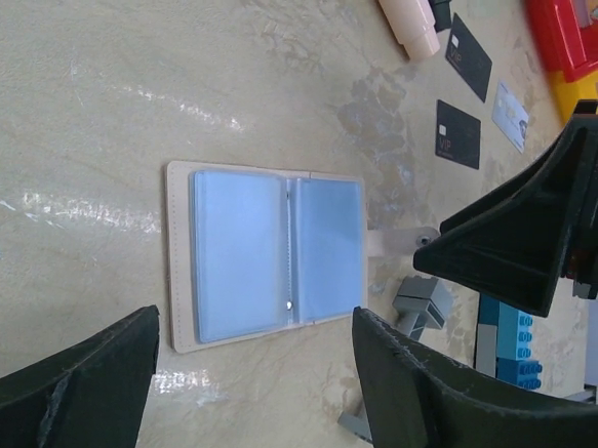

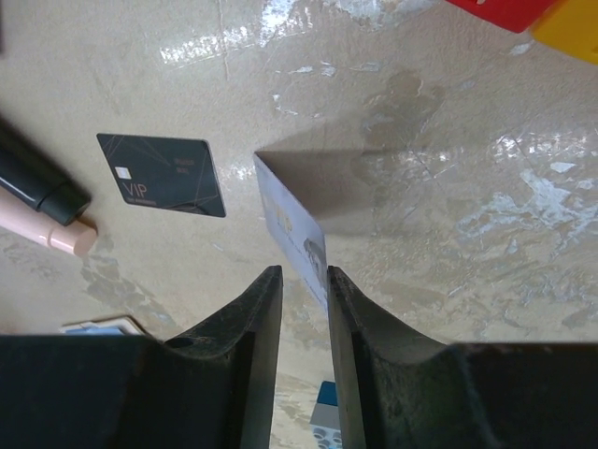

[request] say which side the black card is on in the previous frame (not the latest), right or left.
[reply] right
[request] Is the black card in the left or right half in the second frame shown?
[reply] left
